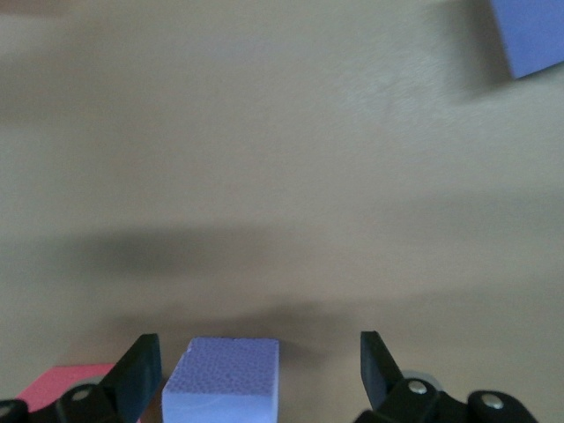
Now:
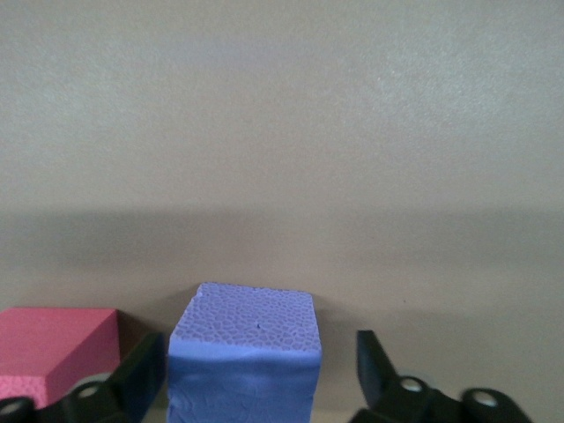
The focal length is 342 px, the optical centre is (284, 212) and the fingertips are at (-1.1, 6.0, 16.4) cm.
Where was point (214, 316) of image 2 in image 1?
[197, 369]
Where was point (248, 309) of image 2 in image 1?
[224, 360]
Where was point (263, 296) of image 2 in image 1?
[239, 346]
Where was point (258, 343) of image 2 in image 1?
[225, 391]
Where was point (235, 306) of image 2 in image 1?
[215, 358]
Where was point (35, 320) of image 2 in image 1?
[70, 378]
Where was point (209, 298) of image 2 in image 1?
[195, 352]
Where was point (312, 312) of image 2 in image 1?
[274, 358]
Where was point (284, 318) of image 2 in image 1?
[250, 366]
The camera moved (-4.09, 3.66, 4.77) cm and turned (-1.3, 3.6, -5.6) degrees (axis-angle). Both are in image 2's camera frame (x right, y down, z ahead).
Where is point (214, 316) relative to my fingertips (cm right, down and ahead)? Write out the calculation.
Same point in image 1: (197, 369)
Lens distortion: small
Without the rotation = (197, 369) rotated by (1.3, -3.6, 5.6) degrees = (160, 352)
Parallax in x = 160 − 214 = -54 px
Pixels from centre = 160 − 284 = -124 px
Depth = (focal length × move right − pixels from centre × move ahead) / parallax = (342 × (-4.09) − (-124) × 4.77) / (-54) = (-1398.78 − (-591.48)) / (-54) = -807.3 / (-54) = 14.9 cm
Right of the camera = (x − centre x) × depth / focal length = (214 − 284) × 14.9 / 342 = -3.0 cm
Down from the camera = (y − centre y) × depth / focal length = (316 − 212) × 14.9 / 342 = 4.5 cm
Offset = (right, down, depth) − fingertips = (-3.0, 4.5, 14.9) − (-1.1, 6.0, 16.4) = (-1.9, -1.5, -1.5) cm
Would closing now pinch that exact spot? maybe
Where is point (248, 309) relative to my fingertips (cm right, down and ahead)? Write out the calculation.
Same point in image 1: (224, 360)
Lens distortion: small
Without the rotation = (224, 360) rotated by (1.3, -3.6, 5.6) degrees = (188, 345)
Parallax in x = 188 − 248 = -60 px
Pixels from centre = 188 − 284 = -96 px
Depth = (focal length × move right − pixels from centre × move ahead) / parallax = (342 × (-4.09) − (-96) × 4.77) / (-60) = (-1398.78 − (-457.92)) / (-60) = -940.86 / (-60) = 15.7 cm
Right of the camera = (x − centre x) × depth / focal length = (248 − 284) × 15.7 / 342 = -1.7 cm
Down from the camera = (y − centre y) × depth / focal length = (309 − 212) × 15.7 / 342 = 4.5 cm
Offset = (right, down, depth) − fingertips = (-1.7, 4.5, 15.7) − (-1.1, 6.0, 16.4) = (-0.6, -1.5, -0.7) cm
Would closing now pinch that exact spot? maybe
